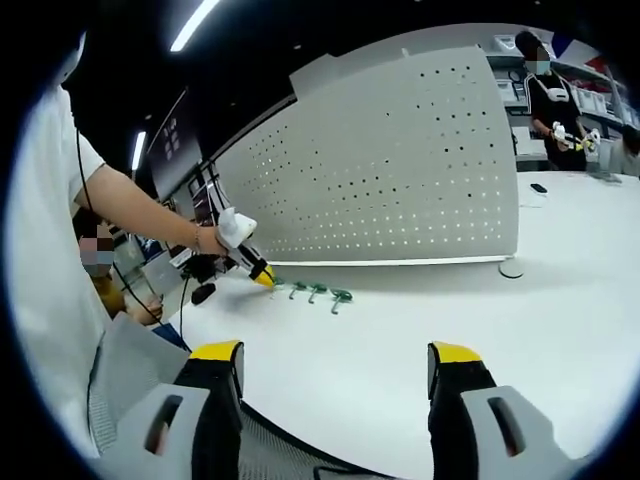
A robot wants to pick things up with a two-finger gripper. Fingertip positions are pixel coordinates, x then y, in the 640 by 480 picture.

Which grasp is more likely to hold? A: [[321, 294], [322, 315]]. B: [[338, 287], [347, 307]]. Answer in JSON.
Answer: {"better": "B", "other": "misses"}

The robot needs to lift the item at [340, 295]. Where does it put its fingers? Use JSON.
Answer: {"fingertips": [[339, 287], [344, 308]]}

